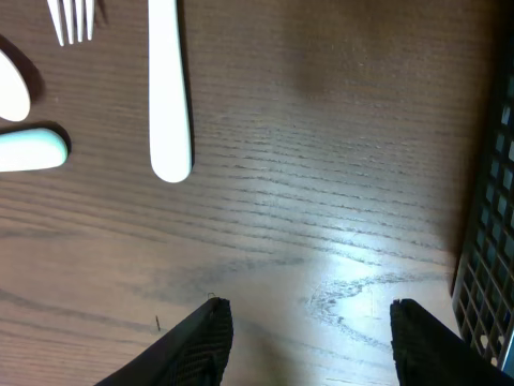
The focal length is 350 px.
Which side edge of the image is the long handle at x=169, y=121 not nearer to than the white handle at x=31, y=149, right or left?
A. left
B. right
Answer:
A.
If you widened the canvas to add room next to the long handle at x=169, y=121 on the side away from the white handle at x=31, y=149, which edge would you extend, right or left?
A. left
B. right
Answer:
B.
